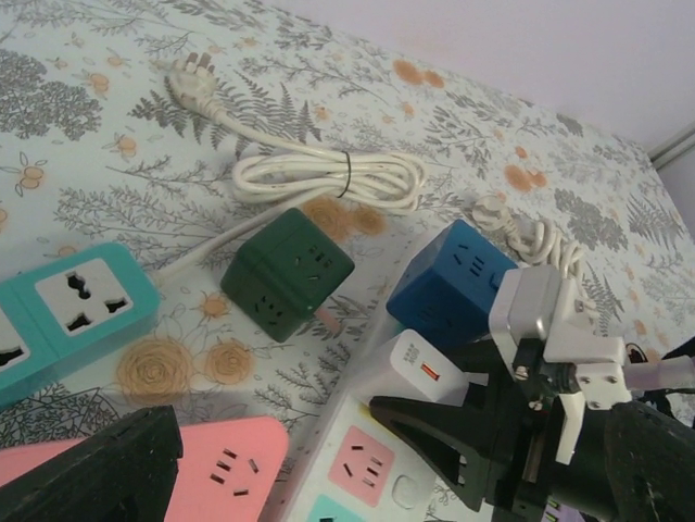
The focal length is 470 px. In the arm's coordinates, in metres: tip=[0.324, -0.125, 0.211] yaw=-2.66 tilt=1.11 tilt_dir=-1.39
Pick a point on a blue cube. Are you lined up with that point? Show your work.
Blue cube: at (441, 299)
Where the gripper would land if lowered vertically: (208, 512)
Error right in the image ≈ 0.111 m
Error up in the image ≈ 0.121 m
Image right, in the arm's axes = (cos(yaw), sin(yaw)) = (cos(-2.66), sin(-2.66)) = (-0.886, -0.463)
Image up, in the arm's axes = (-sin(yaw), cos(yaw)) = (0.463, -0.886)
Move = error right × image right + error up × image up = 0.111 × (-0.886, -0.463) + 0.121 × (0.463, -0.886) = (-0.042, -0.159) m
Goal = tip + move = (0.324, -0.125) + (-0.042, -0.159) = (0.282, -0.284) m
Distance to move = √((-0.042)² + (-0.159)²) = 0.164 m
Lined up (within 0.02 m)? 0.164 ≥ 0.02, so no
